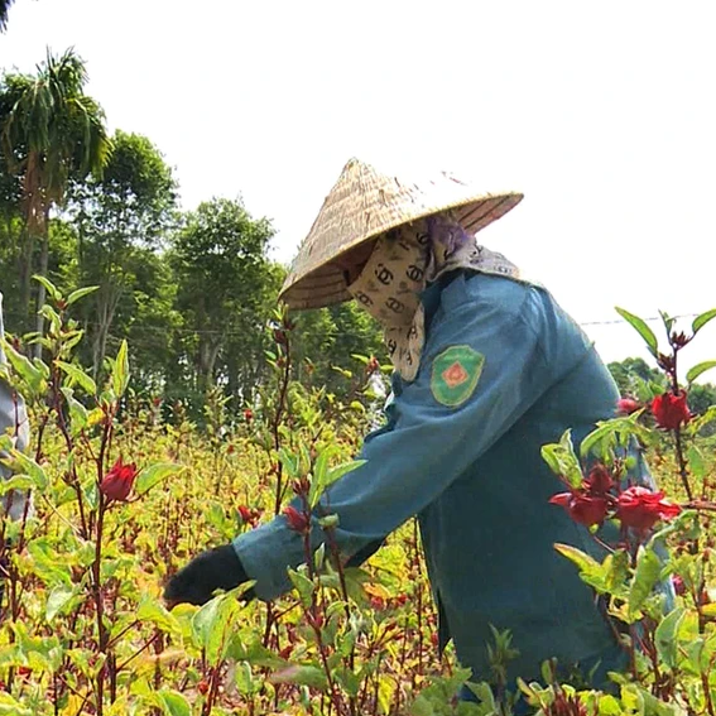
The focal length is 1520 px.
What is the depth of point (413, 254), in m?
2.85
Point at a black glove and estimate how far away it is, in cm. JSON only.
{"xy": [207, 577], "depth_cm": 243.9}
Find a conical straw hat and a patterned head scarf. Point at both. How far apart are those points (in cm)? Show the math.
Conical straw hat: at (375, 217), depth ≈ 276.5 cm
Patterned head scarf: at (414, 274), depth ≈ 286.5 cm
Difference across the image ≈ 13.0 cm
Depth difference = 286.5 - 276.5 = 10.0 cm
Total distance = √(difference across the image² + depth difference²) = √(13.0² + 10.0²) = 16.4 cm
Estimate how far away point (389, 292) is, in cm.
289.4
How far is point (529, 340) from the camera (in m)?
2.65
